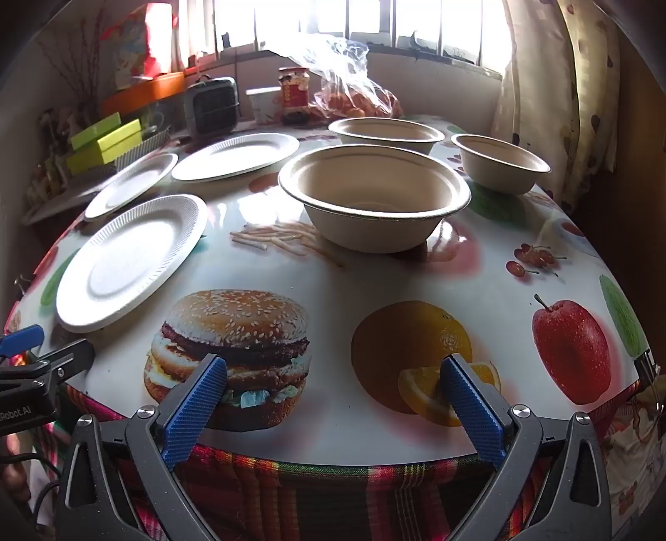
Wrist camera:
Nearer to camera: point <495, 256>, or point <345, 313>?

Point <345, 313>.

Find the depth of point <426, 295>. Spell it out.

Six inches.

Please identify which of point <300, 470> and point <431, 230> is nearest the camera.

Point <300, 470>.

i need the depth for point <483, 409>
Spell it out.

Three inches.

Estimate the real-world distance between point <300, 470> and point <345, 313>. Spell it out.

Three inches.

